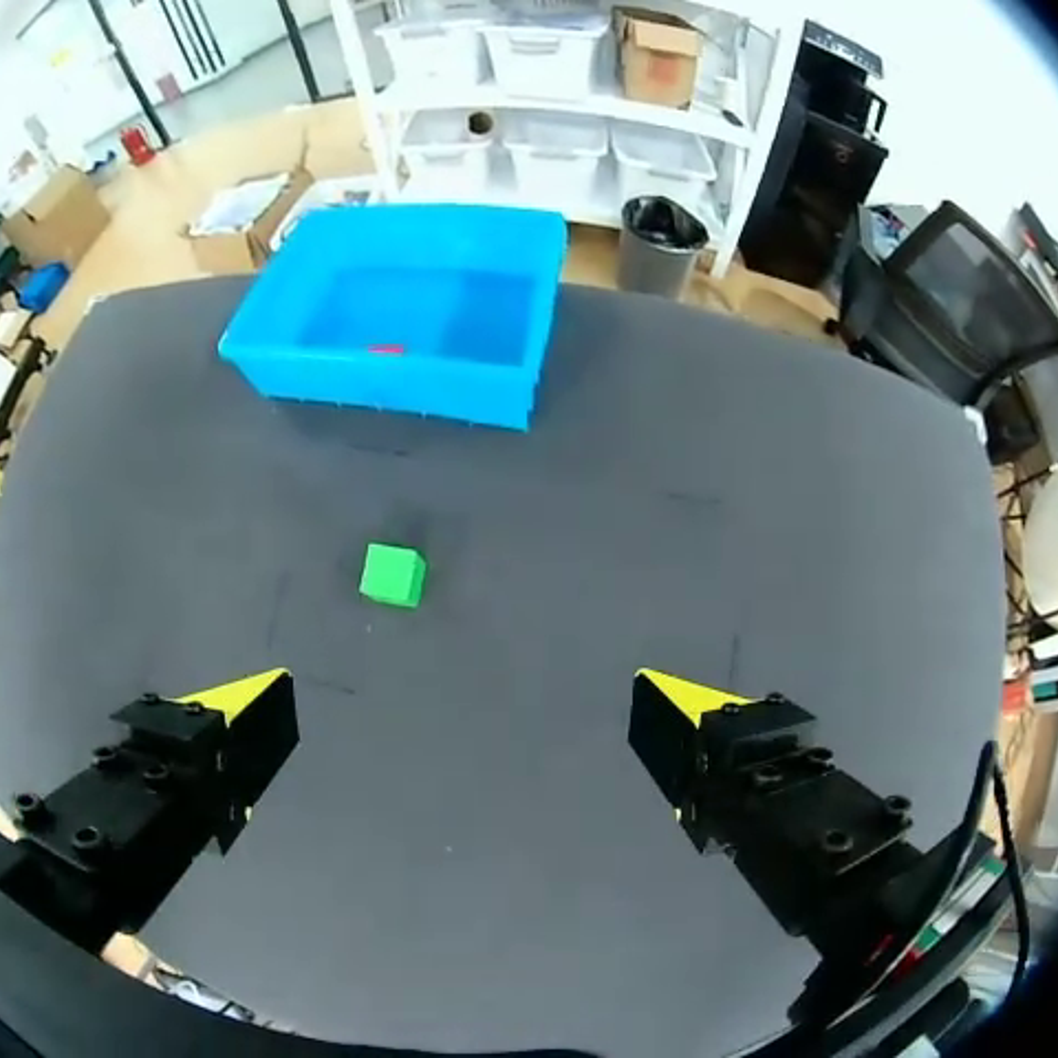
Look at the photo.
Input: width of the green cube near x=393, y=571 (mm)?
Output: 34 millimetres
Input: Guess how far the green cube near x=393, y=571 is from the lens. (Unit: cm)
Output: 25.8 centimetres
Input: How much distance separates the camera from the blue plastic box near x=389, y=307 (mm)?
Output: 360 millimetres
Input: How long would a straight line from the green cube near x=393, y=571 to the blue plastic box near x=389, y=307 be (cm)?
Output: 23.2 centimetres
